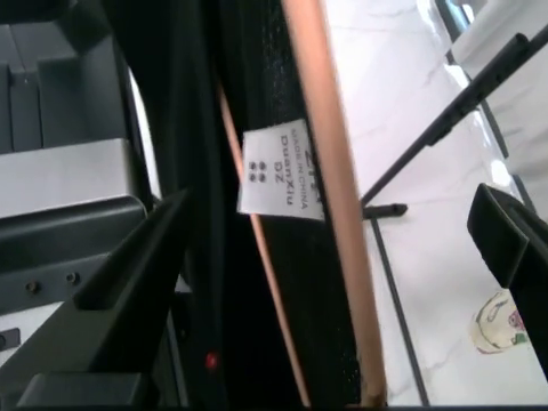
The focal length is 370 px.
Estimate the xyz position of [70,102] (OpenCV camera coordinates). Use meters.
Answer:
(-0.164, -0.084, 0.312)

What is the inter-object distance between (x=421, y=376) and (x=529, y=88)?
1.139 metres

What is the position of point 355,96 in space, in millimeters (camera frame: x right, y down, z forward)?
(318, -422, 1405)

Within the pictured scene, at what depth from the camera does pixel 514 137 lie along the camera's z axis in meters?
1.384

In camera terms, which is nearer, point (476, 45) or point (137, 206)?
point (137, 206)

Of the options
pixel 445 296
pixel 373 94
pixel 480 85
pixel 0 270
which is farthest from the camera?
pixel 373 94

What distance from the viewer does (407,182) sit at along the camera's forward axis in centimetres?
130.4

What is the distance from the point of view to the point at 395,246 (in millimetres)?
1202

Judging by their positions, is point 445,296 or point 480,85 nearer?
point 480,85

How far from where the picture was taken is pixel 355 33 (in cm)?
152.8

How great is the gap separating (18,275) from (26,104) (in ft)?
0.439

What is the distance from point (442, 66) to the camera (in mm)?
1559

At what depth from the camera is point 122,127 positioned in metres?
0.308

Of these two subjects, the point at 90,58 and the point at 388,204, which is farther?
the point at 388,204

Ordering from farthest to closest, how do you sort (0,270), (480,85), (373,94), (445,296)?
1. (373,94)
2. (445,296)
3. (480,85)
4. (0,270)

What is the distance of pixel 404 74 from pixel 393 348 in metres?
1.083

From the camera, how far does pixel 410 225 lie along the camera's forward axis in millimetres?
1242

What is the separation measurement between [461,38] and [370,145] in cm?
66.6

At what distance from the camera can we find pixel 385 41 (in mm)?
1546

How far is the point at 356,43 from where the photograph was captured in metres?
1.508

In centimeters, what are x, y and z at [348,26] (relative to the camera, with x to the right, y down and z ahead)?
(31.8, -75.7, 153.5)

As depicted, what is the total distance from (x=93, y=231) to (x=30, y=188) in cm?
5.1

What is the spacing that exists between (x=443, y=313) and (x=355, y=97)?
0.841m
